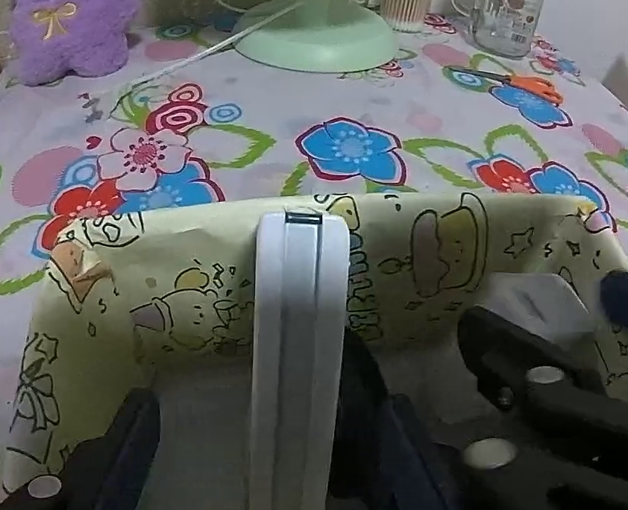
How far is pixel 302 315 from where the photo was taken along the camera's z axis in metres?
0.100

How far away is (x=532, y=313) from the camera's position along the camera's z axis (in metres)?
0.145

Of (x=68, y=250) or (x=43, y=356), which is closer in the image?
(x=43, y=356)

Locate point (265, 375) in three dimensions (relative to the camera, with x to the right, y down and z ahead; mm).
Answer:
(-11, 27, 100)

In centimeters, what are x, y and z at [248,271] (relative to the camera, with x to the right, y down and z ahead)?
(-2.2, 0.6, 15.1)

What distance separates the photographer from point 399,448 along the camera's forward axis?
8.9 cm

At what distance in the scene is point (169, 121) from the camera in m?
0.336

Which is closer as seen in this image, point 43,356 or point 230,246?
point 43,356

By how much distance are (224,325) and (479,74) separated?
40.0 centimetres

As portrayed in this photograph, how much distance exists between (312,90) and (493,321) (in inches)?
12.21

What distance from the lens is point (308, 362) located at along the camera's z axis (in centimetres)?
10.1

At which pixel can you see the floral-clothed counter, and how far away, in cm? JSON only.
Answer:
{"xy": [357, 145], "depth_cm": 32.7}

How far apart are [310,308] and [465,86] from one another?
1.268 feet

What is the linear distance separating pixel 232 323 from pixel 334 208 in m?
0.061

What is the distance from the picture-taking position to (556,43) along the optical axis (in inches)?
25.43

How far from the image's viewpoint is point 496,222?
15.5cm

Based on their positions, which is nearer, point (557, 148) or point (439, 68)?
point (557, 148)

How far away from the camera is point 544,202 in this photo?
155mm
